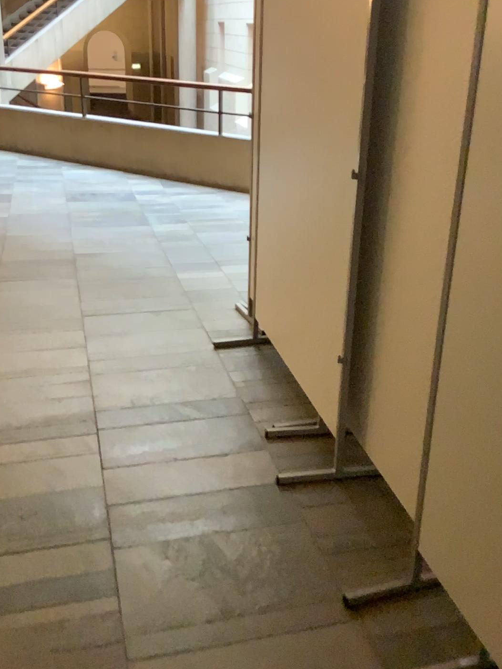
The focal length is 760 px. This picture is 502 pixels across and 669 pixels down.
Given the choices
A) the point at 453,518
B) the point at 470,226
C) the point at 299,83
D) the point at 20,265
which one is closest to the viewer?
the point at 470,226

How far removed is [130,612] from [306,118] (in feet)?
5.58

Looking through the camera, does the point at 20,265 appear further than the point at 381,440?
Yes

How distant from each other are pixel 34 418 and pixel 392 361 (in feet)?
4.87

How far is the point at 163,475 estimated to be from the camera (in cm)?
263

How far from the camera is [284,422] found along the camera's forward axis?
9.73ft

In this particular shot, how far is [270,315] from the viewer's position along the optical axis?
333 centimetres

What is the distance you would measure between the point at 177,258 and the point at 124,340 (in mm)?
1400

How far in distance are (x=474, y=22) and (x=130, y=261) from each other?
11.6 feet

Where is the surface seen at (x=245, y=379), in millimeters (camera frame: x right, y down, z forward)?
(-24, 198, 3333)

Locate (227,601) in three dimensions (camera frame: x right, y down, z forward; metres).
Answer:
(-0.06, 0.72, 2.06)

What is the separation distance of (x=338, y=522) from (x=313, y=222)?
1016 mm

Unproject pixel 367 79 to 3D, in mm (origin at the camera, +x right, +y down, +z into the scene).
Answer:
(330, -726, 2148)

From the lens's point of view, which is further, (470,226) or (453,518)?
(453,518)

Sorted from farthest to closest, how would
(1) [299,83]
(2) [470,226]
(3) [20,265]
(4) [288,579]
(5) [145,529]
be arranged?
(3) [20,265], (1) [299,83], (5) [145,529], (4) [288,579], (2) [470,226]

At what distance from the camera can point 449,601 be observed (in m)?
2.04

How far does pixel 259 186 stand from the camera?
130 inches

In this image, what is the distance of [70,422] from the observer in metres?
2.96

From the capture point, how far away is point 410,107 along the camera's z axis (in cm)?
202

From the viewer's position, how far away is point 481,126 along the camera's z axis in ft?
5.22

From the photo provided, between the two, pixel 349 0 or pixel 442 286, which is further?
pixel 349 0

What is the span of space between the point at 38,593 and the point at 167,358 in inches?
62.2

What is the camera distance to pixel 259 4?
3.06 metres
